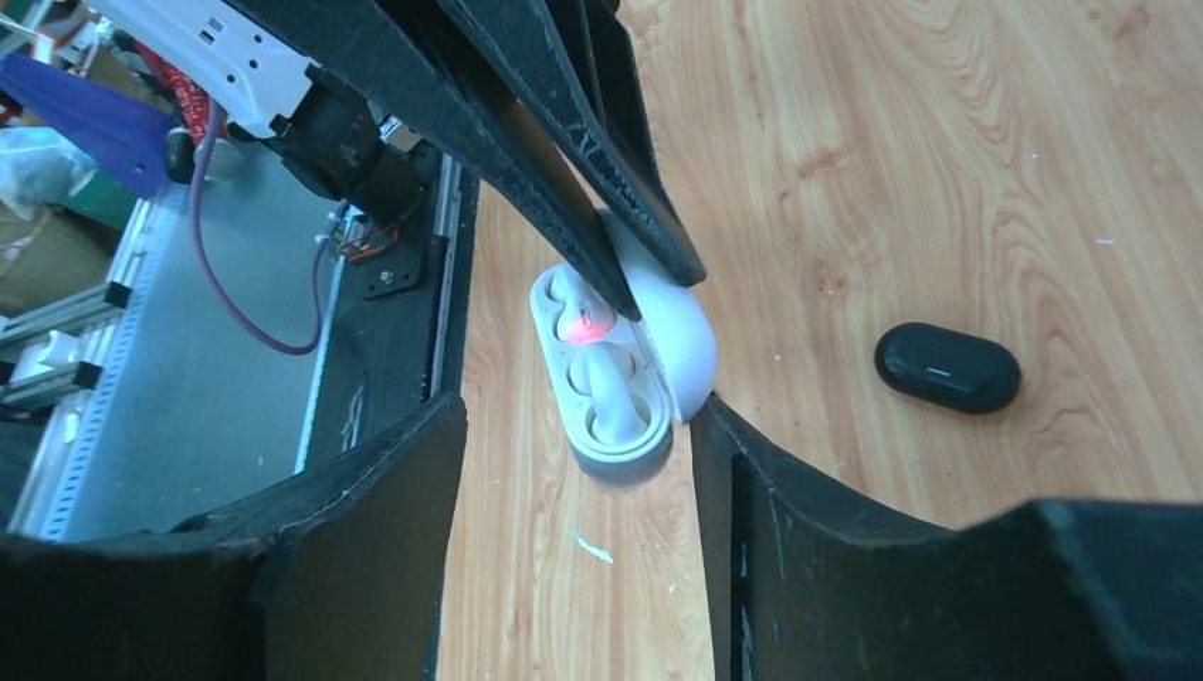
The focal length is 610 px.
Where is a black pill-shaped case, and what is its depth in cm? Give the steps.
Pixel: (941, 365)
Endpoints: (936, 403), (959, 332)
Span in pixels = sqrt((959 - 936)**2 + (403 - 332)**2) = 75 px
True span ~ 3.8 cm
Depth = focal length * true span / span in pixels = 610 * 3.8 / 75 = 30.9 cm
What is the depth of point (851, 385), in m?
0.342
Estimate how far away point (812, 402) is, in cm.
34.9
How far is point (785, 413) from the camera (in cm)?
35.3
